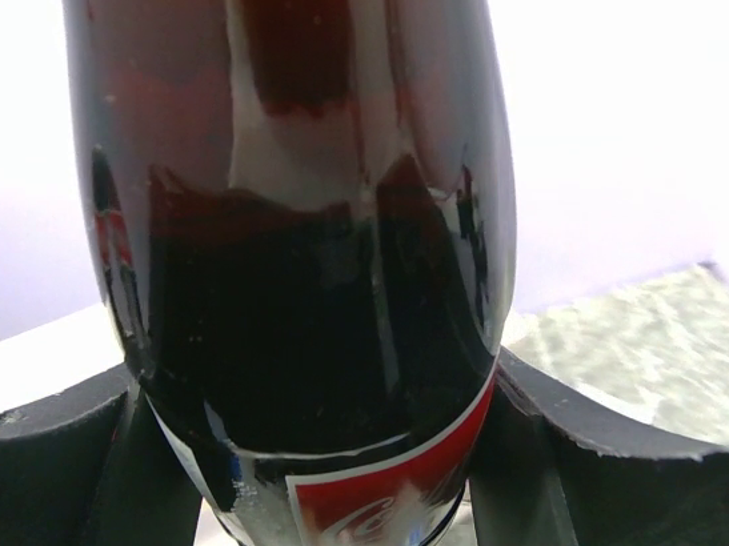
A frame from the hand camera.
Operator: Range to the point at <83, 498>?
[A] 124 mm
[B] 72 mm
Robot: B
Operator: In terms of distance from the camera, by what margin does the point at <523, 441> exceed the point at <435, 121>?
[A] 44 mm
[B] 21 mm
Robot: B
Operator: checking depth order, the point at <693, 342> or the point at <55, 324> nearer the camera?
[A] the point at <55, 324>
[B] the point at <693, 342>
Robot: A
Operator: farther from camera: the point at <517, 538> or the point at <679, 477>?
[A] the point at <517, 538>
[B] the point at <679, 477>
Robot: A
Operator: Estimate the real-world distance between the point at <83, 498> and the point at <55, 324>.
[A] 701 mm
[B] 1235 mm
[C] 398 mm
Robot: C
Operator: Distance between the point at <679, 477> and the point at <517, 538> please
[A] 6 mm
[B] 50 mm
[C] 25 mm
[D] 13 mm
Robot: B
